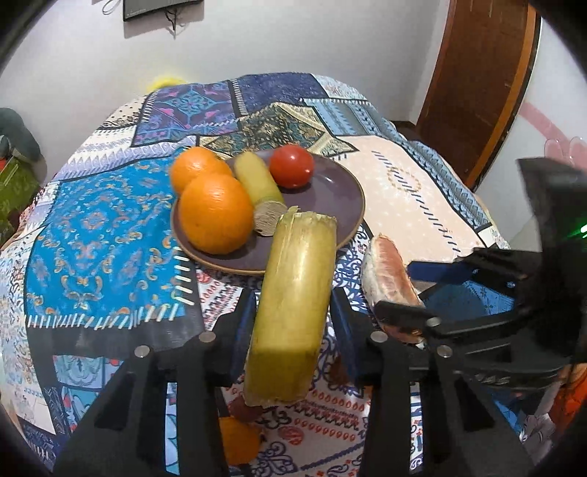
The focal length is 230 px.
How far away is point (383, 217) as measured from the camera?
0.23 m

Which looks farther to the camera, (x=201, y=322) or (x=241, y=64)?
(x=241, y=64)

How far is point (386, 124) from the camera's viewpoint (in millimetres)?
428

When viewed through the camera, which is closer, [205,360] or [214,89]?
[205,360]

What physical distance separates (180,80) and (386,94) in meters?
1.56

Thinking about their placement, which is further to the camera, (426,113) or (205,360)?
(426,113)

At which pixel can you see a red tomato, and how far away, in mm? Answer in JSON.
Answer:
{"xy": [291, 166], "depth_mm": 223}

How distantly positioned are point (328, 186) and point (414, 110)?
221.7cm

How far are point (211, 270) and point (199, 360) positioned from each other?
0.12 m

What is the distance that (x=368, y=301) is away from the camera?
163mm

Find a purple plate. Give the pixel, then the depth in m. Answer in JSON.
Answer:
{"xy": [330, 195], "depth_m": 0.238}

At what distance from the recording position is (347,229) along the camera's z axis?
0.19 m

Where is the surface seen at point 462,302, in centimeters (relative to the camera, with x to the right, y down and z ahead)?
(16.9, 6.6, 17.4)

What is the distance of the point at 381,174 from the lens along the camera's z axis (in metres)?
0.28

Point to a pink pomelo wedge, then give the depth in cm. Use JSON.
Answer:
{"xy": [388, 279], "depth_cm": 16.2}

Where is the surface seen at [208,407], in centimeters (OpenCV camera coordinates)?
(-2.3, 4.6, 4.5)

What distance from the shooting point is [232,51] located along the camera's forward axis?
2.825ft

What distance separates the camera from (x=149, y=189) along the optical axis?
23.2 cm

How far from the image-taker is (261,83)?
454 millimetres

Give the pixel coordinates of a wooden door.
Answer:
(476, 84)

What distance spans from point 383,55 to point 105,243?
1.90 meters
